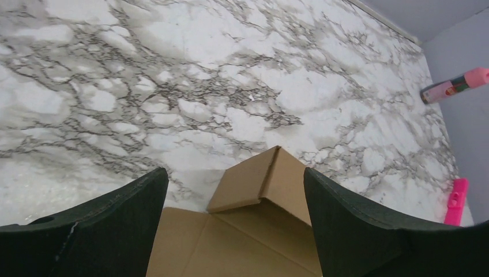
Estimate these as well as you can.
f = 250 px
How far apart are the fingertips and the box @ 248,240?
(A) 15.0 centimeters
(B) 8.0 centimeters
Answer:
A
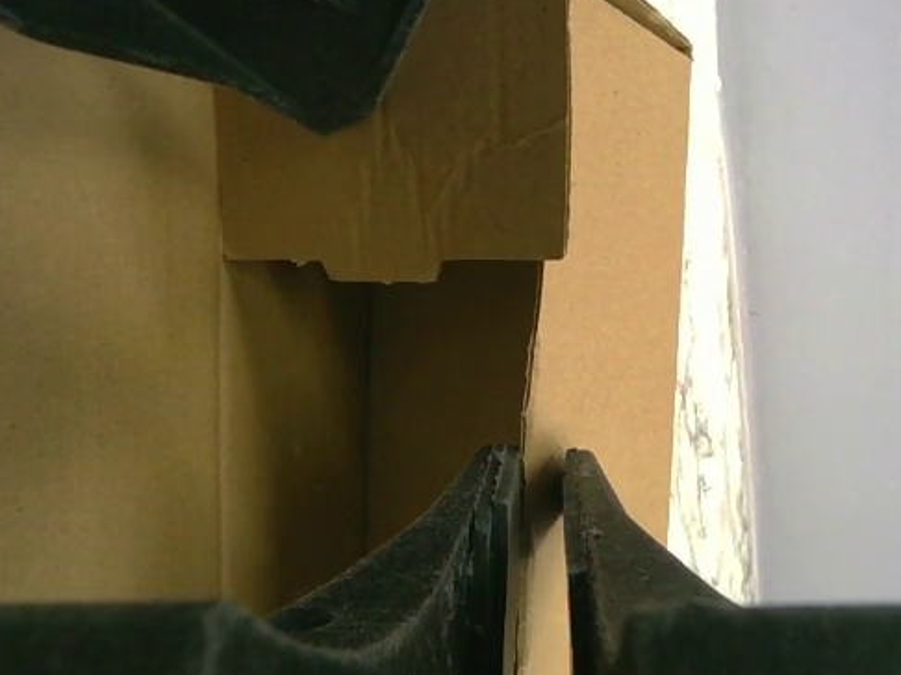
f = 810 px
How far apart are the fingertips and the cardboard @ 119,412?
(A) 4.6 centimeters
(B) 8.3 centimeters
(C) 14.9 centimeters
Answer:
B
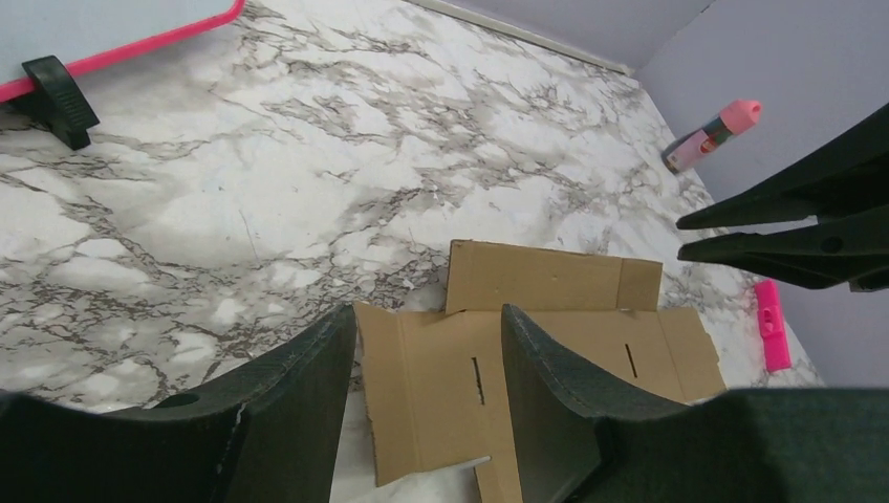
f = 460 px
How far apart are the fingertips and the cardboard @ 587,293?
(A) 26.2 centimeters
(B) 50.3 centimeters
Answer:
A
